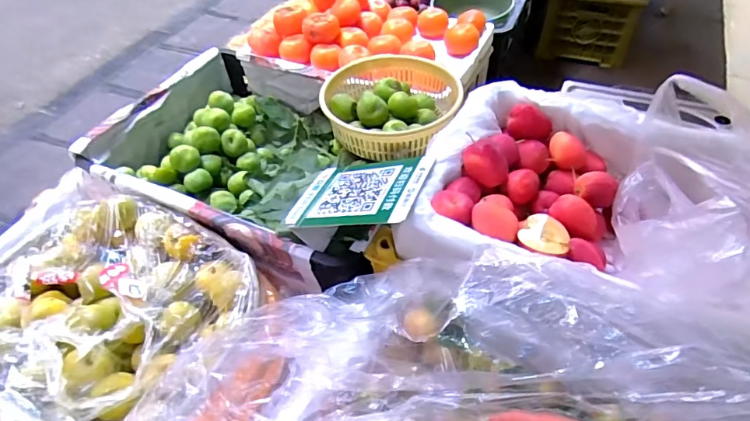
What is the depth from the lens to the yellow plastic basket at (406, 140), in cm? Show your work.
Edges: (318, 100), (463, 100)
Physical span parallel to the image plane: about 21.2 cm
Span in the image = 463 - 318 = 145 px
Focal length: about 460 px
Distance from the camera = focal length * physical span / span in the image = 460 * 21.2 / 145 = 67.3 cm
